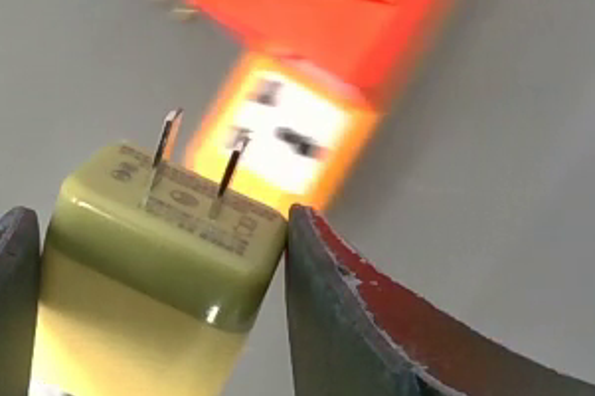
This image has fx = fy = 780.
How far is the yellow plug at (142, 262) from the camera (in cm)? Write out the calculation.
True size ≈ 3.8 cm
Endpoints: (52, 221), (255, 314)
Apparent size = √((255 - 52)² + (314 - 221)²) = 223 px
Distance = focal length × true size / apparent size = 780 × 3.8 / 223 = 13.3 cm
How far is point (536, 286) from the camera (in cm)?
27.6
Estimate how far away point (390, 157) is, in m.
0.294
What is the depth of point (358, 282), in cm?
10.5
